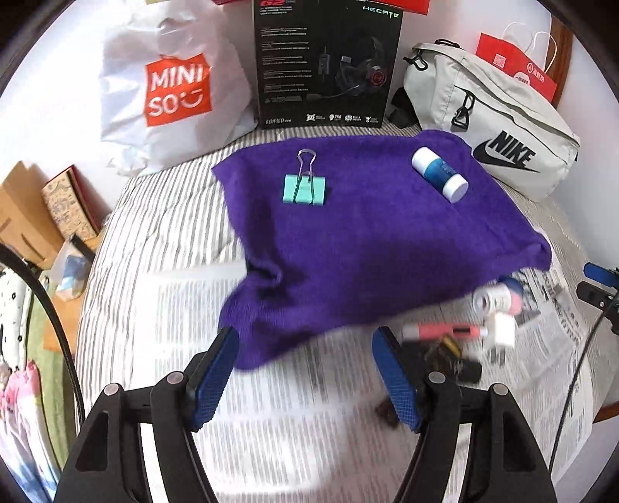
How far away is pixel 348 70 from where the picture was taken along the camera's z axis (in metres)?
0.256

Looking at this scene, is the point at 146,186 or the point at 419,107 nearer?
the point at 146,186

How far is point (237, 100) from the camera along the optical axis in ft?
0.854

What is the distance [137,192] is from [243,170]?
182 millimetres

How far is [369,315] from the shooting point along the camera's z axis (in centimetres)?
16.6

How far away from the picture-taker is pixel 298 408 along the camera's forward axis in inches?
5.71

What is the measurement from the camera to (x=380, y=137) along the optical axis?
265 millimetres

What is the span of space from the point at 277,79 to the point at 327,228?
24.5 centimetres

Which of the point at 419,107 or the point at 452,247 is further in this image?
the point at 419,107

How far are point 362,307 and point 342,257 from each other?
5.5 cm

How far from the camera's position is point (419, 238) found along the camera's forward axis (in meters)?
0.218

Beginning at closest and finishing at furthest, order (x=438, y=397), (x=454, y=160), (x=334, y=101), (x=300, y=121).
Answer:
(x=438, y=397)
(x=454, y=160)
(x=334, y=101)
(x=300, y=121)

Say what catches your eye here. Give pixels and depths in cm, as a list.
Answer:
- pink pen [445,331]: 15.9 cm
- white MINISO bag [171,89]: 17.8 cm
- mint-green binder clip [305,189]: 23.2 cm
- blue-and-white glue stick [439,173]: 23.3 cm
- purple towel [368,240]: 21.5 cm
- black headset box [324,65]: 24.9 cm

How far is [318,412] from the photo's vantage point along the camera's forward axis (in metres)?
0.143

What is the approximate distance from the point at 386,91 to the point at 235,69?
0.234 m

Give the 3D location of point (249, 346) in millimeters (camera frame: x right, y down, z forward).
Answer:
(-36, 50, 143)

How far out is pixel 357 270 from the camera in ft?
0.654

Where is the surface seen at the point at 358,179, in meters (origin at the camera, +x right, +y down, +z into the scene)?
(0.061, -0.104, 0.261)
